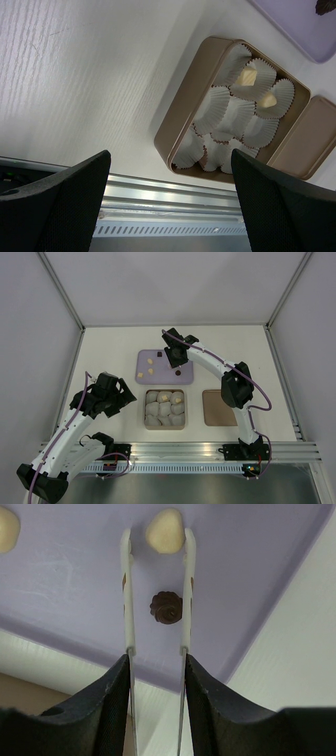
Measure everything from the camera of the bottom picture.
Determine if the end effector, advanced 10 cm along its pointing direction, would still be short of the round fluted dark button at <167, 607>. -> No
